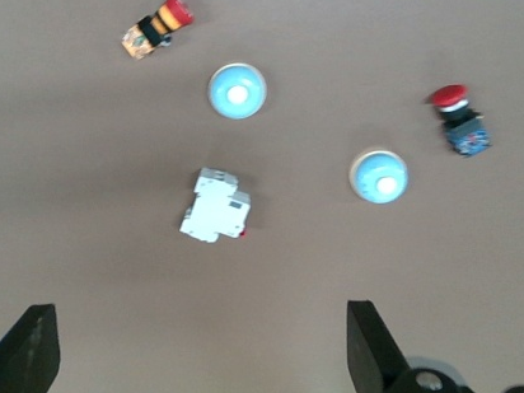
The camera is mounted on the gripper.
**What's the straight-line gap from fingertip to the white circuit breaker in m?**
0.407 meters.

